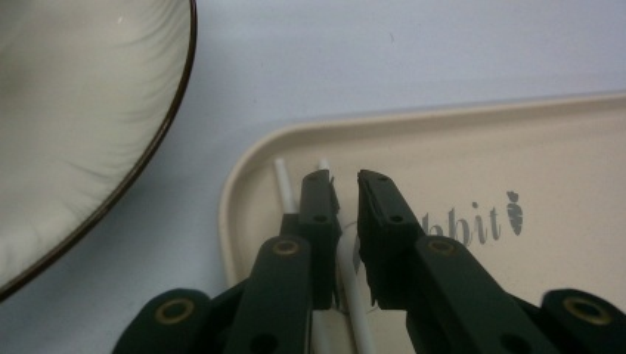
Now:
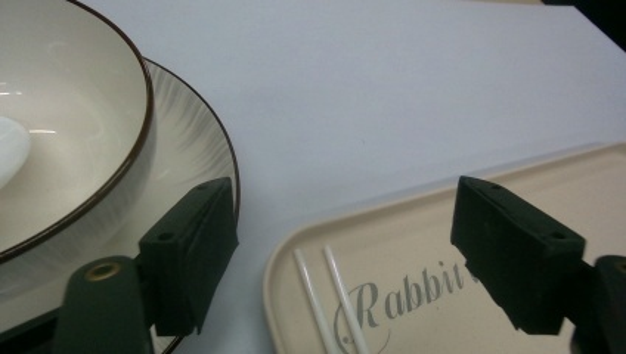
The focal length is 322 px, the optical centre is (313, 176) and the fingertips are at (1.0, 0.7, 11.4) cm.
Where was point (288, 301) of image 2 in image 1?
[260, 226]
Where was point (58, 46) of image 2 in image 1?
out of view
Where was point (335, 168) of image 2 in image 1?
[348, 65]
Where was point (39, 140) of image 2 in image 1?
out of view
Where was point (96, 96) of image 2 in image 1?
out of view
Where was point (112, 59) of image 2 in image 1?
out of view
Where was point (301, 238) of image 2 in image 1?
[287, 144]
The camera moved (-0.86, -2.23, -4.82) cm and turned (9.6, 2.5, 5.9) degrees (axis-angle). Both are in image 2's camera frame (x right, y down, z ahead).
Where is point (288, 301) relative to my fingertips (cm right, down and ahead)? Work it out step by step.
Same point in image 1: (260, 226)
Lens distortion: small
With the camera's turn undone = (260, 226) rotated by (-9.6, -2.5, -5.9) degrees = (251, 290)
Parallax in x = 251 − 288 = -37 px
Pixels from centre = 251 − 313 = -62 px
Depth = (focal length × move right − pixels from centre × move ahead) / parallax = (322 × (-0.86) − (-62) × (-4.82)) / (-37) = (-276.92 − 298.84) / (-37) = -575.76 / (-37) = 15.6 cm
Right of the camera = (x − centre x) × depth / focal length = (288 − 313) × 15.6 / 322 = -1.2 cm
Down from the camera = (y − centre y) × depth / focal length = (301 − 176) × 15.6 / 322 = 6.1 cm
Offset = (right, down, depth) − fingertips = (-1.2, 6.1, 15.6) − (1.0, 0.7, 11.4) = (-2.2, 5.4, 4.2) cm
Is that point where the fingertips would close? no
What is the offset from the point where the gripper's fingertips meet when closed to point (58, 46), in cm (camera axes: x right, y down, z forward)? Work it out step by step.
Same point in image 1: out of view, so can't triangulate
Depth ≈ 12.6 cm
Right of the camera ≈ -10.1 cm
Down from the camera ≈ -5.2 cm
Offset = (right, down, depth) − fingertips = (-10.1, -5.2, 12.6) − (1.0, 0.7, 11.4) = (-11.1, -5.9, 1.2) cm
Is that point where the fingertips would close? no
